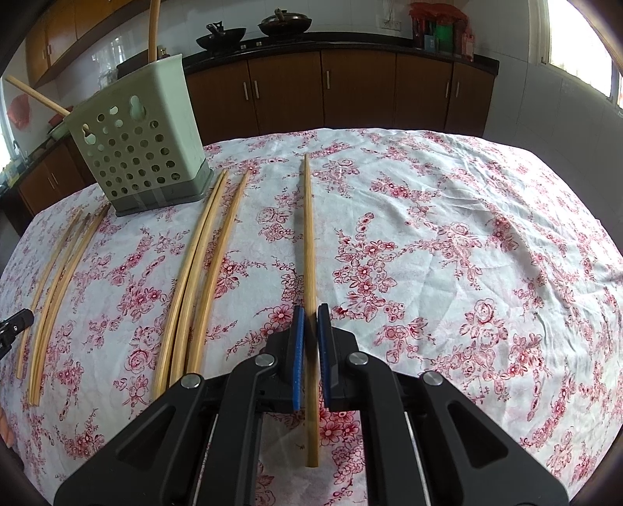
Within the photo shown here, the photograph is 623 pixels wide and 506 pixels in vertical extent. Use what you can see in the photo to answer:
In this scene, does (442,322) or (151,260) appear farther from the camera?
(151,260)

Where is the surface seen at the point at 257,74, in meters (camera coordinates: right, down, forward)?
(-0.278, -0.934, 0.984)

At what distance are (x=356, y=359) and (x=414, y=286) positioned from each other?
8.3 cm

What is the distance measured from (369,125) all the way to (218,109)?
883 mm

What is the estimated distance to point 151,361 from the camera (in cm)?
11.4

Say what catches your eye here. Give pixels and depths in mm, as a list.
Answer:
- table (467, 234): 168 mm

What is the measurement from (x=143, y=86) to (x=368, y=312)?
0.232 meters

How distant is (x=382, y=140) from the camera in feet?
0.944

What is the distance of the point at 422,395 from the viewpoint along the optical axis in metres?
0.060

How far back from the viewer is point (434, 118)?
1.200 m

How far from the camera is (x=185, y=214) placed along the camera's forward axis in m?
0.206

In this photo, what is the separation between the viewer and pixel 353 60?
0.954 metres

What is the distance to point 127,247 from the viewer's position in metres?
0.182

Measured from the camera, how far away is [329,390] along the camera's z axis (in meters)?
0.069

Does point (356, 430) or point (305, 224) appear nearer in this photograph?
point (356, 430)

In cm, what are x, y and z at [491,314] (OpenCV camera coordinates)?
(11.7, 4.0, 12.0)

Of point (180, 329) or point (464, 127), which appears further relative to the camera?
point (464, 127)

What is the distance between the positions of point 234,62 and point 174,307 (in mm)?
1323
